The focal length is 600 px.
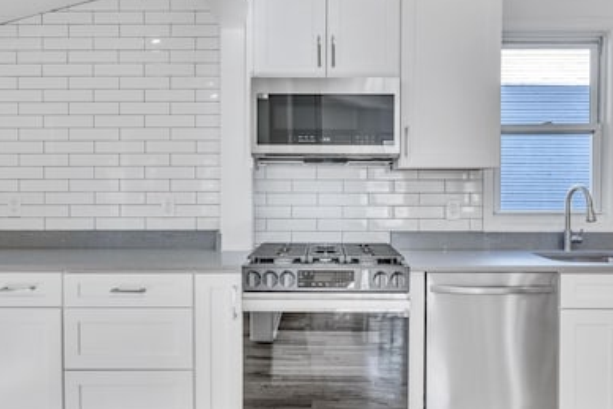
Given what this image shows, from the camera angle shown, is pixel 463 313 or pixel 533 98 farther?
pixel 533 98

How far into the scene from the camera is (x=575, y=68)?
3.49 metres

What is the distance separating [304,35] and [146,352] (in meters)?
1.75

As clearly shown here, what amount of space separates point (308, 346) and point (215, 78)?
5.39 feet

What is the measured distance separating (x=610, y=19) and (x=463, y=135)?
118 centimetres

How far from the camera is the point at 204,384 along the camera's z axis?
2.83 metres

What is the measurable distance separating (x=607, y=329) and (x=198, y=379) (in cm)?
190

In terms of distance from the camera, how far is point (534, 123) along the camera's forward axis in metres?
3.48

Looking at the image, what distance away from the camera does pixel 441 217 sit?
11.3 feet

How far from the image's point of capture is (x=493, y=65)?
3077 mm

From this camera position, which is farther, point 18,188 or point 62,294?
point 18,188

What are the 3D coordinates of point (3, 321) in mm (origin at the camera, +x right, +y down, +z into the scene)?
(-1391, 538, 2824)

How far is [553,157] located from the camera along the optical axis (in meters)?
3.49

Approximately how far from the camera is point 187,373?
9.30 feet

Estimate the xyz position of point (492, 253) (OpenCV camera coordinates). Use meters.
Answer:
(1.00, 0.26, 3.23)

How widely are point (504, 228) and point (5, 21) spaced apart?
3082mm

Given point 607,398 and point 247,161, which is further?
point 247,161

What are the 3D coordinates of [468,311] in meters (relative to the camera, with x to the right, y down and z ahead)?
(0.75, 0.50, 2.76)

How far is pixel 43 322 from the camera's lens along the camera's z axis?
2827 mm

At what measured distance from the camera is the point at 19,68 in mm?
3483

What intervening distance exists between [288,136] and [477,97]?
999mm
